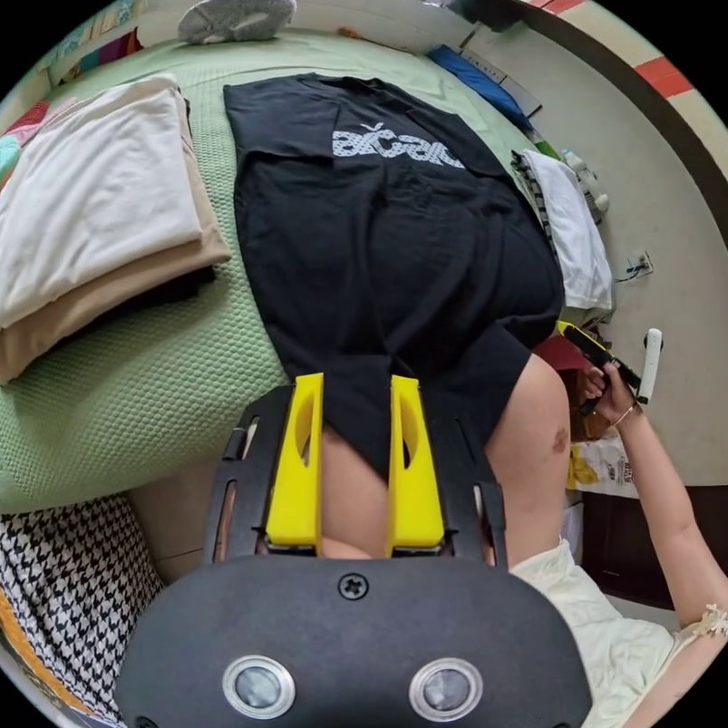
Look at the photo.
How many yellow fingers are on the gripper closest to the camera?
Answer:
Two
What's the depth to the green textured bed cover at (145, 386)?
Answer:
Approx. 213 millimeters
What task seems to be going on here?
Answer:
Folding clothes
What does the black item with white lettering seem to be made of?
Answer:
It seems to be made of soft fabric.
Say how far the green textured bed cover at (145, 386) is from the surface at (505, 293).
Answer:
Approx. 548 millimeters
